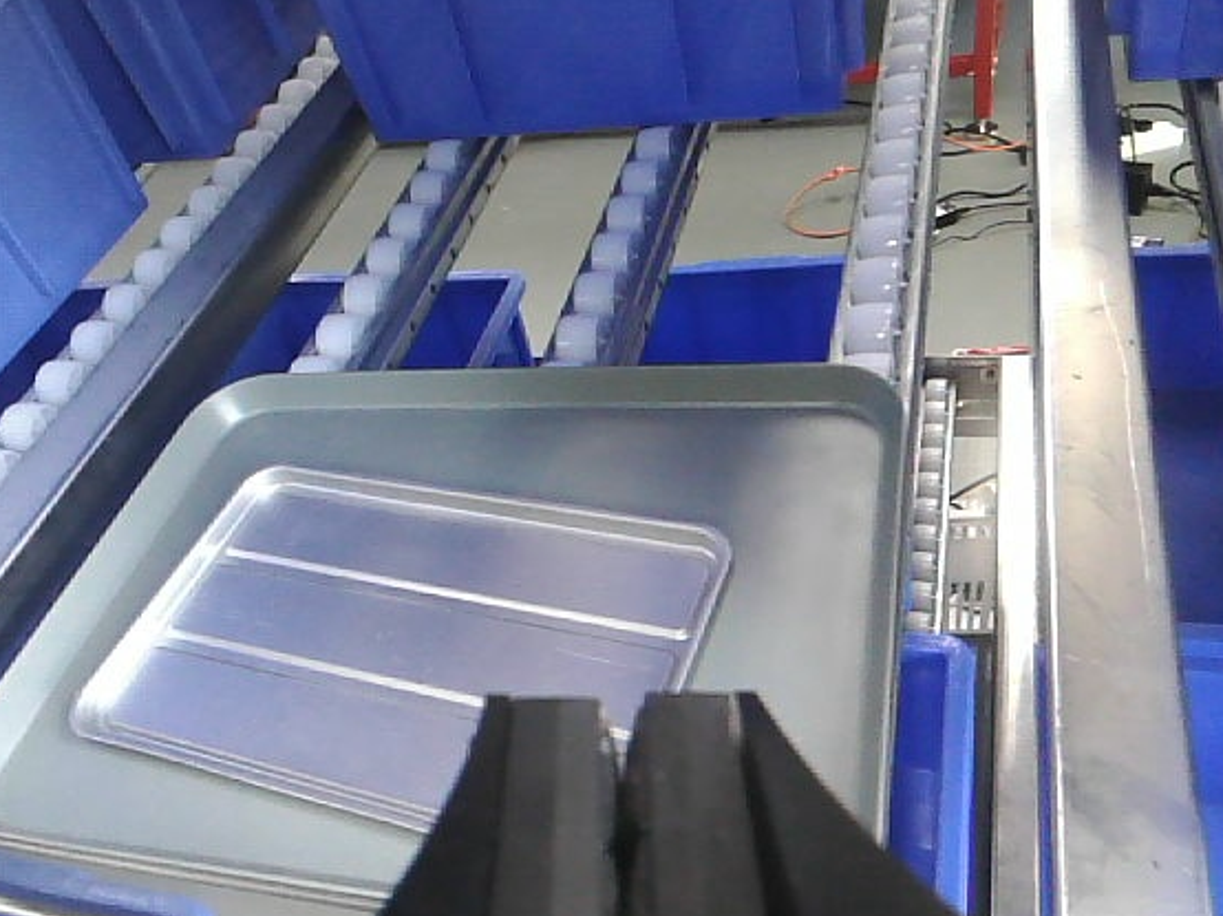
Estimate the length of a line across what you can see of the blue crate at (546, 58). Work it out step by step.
Real span ~ 32.0 cm
Edges: (343, 58), (862, 58)
Span in the image = 862 - 343 = 519 px
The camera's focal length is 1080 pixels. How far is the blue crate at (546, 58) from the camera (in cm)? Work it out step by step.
Distance = focal length * real span / span in the image = 1080 * 32.0 / 519 = 66.6 cm
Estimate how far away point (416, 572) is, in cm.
45.3
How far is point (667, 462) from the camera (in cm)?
46.4
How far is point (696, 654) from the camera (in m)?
0.39
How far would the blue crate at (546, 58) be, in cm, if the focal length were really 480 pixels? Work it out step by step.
Distance = focal length * real span / span in the image = 480 * 32.0 / 519 = 29.6 cm
